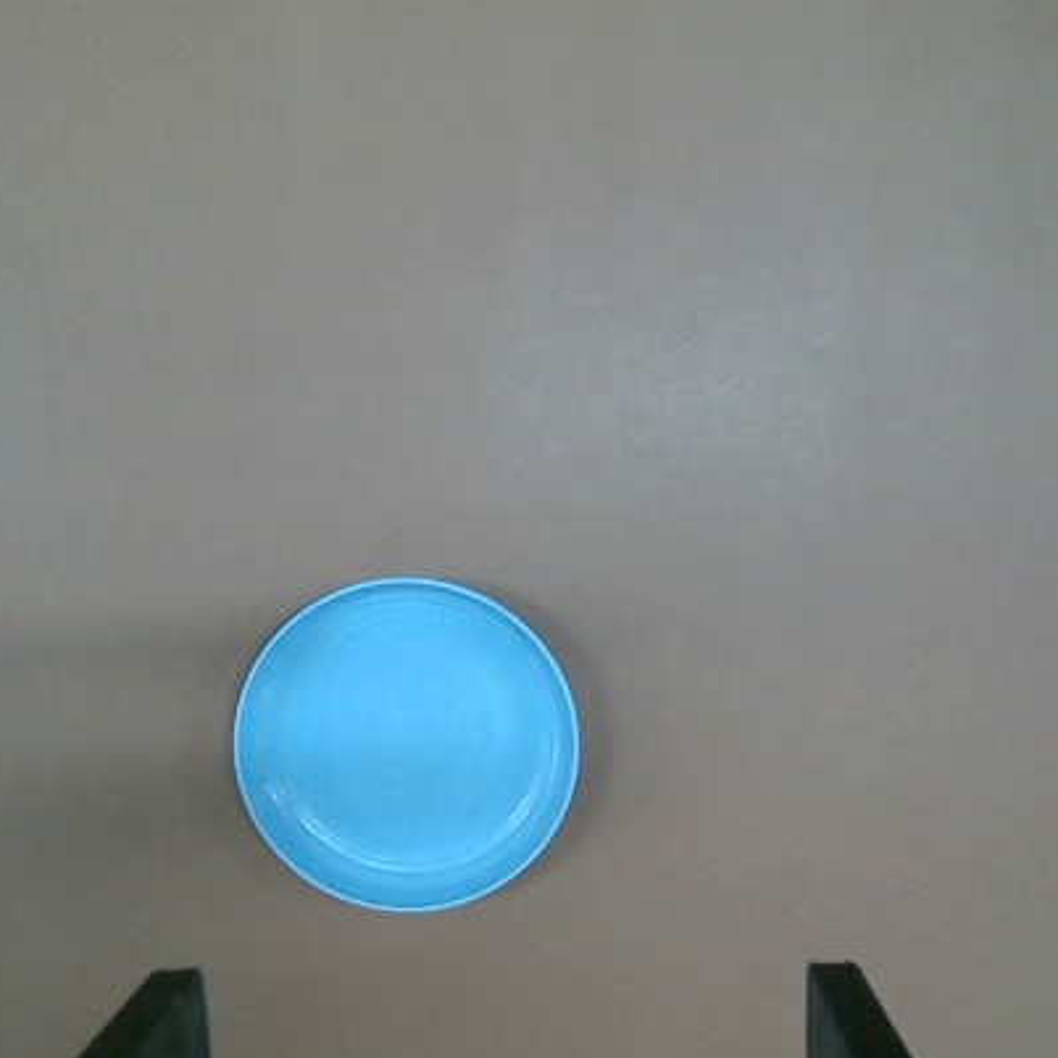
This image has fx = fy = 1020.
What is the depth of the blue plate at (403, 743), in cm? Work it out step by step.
True span ≈ 19.7 cm
Edge pixels: (235, 744), (577, 744)
Apparent span = 577 - 235 = 342 px
Distance from the camera = focal length * true span / apparent span = 1020 * 19.7 / 342 = 58.8 cm
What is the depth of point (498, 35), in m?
0.562
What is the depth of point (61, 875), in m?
0.611
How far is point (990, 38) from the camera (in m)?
0.573
